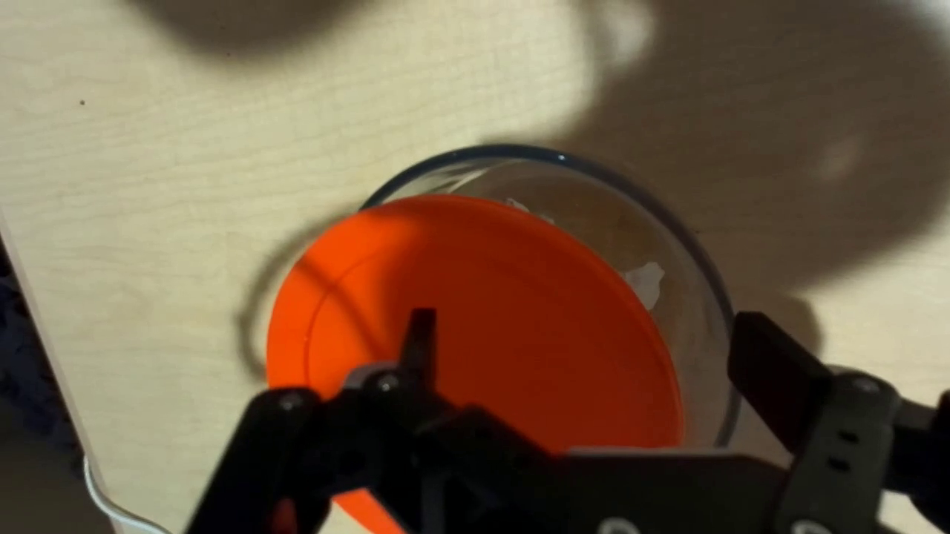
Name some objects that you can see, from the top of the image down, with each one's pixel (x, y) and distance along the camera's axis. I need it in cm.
- clear glass bowl: [683, 293]; 23.5 cm
- orange plastic lid: [534, 329]; 16.9 cm

